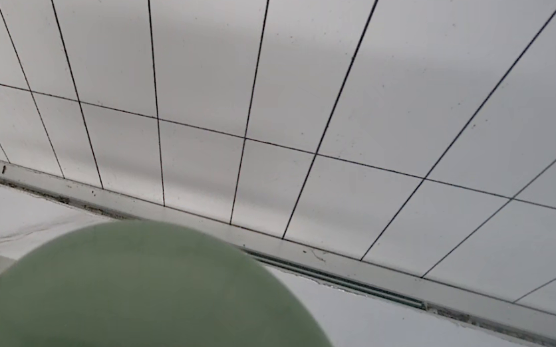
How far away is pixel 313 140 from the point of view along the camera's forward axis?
0.377 meters

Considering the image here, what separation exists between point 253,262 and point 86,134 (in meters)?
0.389

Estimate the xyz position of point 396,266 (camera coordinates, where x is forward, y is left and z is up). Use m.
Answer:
(0.513, -0.108, -0.085)

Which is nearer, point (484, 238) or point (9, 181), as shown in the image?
point (484, 238)

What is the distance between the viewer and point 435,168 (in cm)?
38.2

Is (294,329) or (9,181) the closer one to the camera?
(294,329)

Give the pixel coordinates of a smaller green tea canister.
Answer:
(66,299)

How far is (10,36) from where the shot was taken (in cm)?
32.6

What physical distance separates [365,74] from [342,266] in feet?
0.793

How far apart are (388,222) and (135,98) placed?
24.8 cm

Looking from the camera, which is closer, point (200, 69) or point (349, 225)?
point (200, 69)

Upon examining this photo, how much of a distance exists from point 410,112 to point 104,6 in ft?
0.717

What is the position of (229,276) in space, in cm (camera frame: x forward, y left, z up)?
(8.3, 0.9, -1.7)

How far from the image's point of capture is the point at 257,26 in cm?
29.3

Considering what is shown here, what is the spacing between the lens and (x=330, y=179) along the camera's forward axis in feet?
1.362

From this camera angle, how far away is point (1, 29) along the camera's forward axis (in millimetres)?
321

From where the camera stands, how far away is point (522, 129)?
1.107ft

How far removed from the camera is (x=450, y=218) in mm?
430
